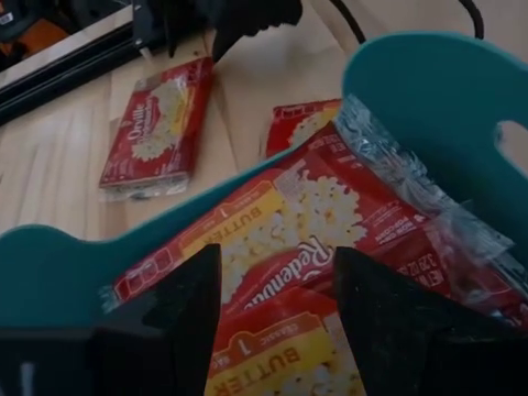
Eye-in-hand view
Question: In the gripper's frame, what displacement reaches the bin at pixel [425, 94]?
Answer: Shift 76 millimetres right, 45 millimetres up and 88 millimetres forward.

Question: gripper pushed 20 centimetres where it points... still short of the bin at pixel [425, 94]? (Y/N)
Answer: N.

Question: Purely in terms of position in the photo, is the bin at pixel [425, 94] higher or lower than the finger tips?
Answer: In the photo, the bin at pixel [425, 94] appears higher than the finger tips.

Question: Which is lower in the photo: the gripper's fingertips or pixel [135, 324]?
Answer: Pixel [135, 324] is lower in the photo.

